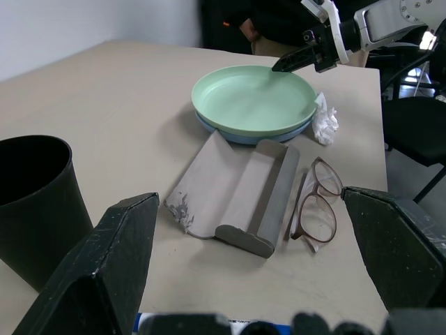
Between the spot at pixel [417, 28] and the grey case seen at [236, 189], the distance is 12.9 in.
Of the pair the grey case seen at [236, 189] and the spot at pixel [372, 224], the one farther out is the grey case seen at [236, 189].
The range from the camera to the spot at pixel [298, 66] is 17.6 in.
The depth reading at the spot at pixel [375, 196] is 3.3 in.
